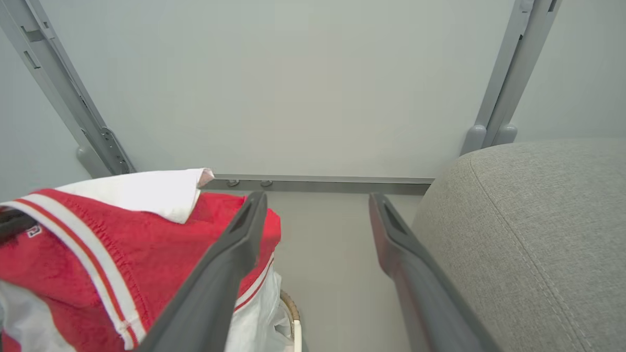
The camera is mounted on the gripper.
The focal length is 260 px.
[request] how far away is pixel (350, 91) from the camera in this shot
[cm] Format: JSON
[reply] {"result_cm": 57.8}
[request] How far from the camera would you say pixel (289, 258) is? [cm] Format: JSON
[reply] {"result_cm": 61.2}
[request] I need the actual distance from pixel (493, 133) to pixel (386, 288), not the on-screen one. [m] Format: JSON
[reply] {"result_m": 0.437}
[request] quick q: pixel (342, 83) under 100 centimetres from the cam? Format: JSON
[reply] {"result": true}
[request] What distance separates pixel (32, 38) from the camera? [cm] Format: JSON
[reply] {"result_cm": 50.1}
